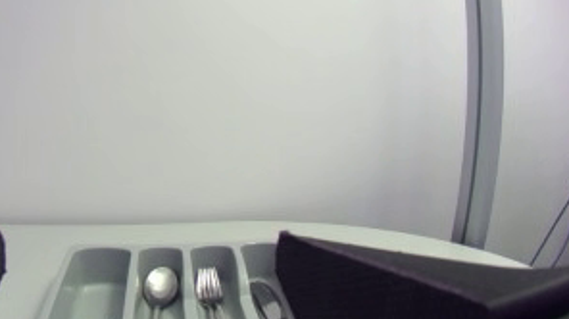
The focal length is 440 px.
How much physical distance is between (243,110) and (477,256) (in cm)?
49.3

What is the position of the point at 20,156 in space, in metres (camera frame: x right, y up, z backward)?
(-0.474, 0.001, -0.688)

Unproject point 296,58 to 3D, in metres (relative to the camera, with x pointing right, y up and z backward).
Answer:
(0.028, 0.186, -0.808)

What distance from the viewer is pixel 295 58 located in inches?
31.77

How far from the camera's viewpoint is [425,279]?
6.2cm

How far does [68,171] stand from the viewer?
722 mm

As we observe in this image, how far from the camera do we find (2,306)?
1.427 ft

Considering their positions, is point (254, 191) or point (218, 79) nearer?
point (218, 79)

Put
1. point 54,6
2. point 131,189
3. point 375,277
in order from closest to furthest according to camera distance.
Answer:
point 375,277 → point 54,6 → point 131,189

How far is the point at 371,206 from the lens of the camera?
927 mm

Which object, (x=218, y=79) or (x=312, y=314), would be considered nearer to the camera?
(x=312, y=314)

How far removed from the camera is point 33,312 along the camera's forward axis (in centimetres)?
44.0

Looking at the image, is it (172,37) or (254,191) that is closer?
(172,37)

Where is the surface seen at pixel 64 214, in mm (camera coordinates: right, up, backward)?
(-403, -108, -737)

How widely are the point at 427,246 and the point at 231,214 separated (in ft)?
1.225

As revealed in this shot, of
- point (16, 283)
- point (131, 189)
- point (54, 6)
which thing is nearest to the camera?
point (16, 283)

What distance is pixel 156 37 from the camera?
2.367 feet

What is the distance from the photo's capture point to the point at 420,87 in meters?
0.905

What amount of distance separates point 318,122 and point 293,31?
0.581 feet

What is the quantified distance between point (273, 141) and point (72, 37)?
0.416 m

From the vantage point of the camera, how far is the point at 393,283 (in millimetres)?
67

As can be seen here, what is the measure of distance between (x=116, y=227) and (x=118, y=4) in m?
0.404

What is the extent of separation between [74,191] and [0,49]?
0.299 m
